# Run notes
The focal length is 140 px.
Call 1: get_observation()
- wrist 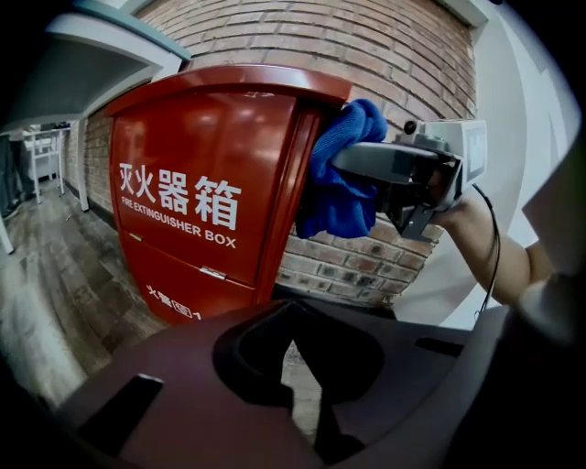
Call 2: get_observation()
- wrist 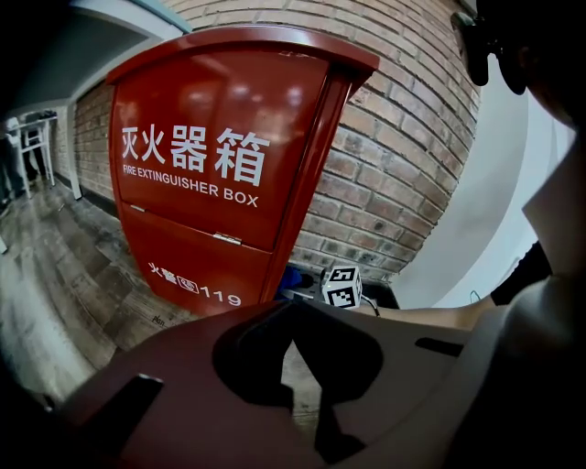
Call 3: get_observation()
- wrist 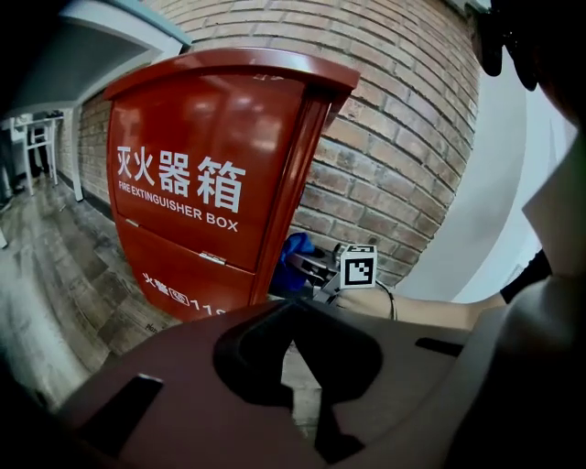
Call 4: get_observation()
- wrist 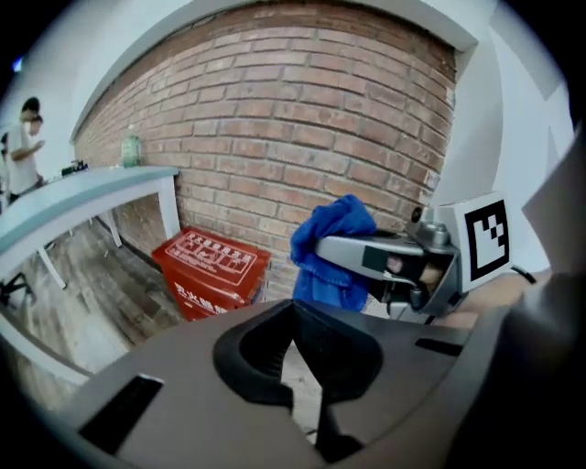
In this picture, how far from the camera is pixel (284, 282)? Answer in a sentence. That's 23.1 in.
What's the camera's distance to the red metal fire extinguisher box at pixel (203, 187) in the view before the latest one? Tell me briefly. Close to 4.6 in.
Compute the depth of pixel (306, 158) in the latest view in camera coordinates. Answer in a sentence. That's 14.6 in.
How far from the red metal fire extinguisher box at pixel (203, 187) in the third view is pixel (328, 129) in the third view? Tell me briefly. About 11.8 in, straight-line.
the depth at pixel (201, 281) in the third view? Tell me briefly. Around 7.5 in.
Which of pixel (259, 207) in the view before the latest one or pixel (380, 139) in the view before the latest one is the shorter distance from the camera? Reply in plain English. Pixel (259, 207) in the view before the latest one, it seems.
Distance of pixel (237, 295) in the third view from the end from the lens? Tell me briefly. Around 9.0 in.
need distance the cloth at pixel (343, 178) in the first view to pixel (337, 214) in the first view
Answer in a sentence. My estimate is 1.4 in.
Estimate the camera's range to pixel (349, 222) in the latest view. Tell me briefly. Somewhere near 4.6 in.
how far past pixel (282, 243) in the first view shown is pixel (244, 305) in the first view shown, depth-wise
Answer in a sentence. Pixel (244, 305) in the first view shown is farther by 1.9 in.
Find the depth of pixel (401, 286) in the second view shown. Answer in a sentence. It's 18.0 in away.
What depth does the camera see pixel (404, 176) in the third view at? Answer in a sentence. It's 11.7 in away.
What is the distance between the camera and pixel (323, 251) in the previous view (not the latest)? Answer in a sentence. I'd estimate 12.3 in.
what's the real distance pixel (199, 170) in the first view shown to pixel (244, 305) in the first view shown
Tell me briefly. 7.2 in or so.
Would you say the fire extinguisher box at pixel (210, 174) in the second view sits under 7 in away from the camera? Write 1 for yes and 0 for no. 1
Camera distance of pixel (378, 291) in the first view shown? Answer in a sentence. I'd estimate 17.6 in.
